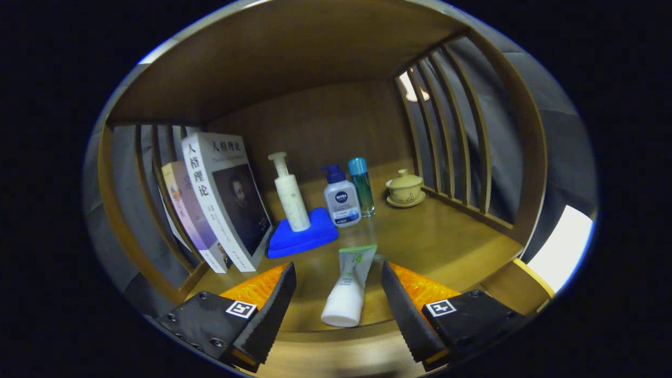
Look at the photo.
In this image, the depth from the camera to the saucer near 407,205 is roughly 0.35 meters.
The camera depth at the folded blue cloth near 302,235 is 0.29 meters.
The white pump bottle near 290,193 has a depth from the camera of 0.32 meters.
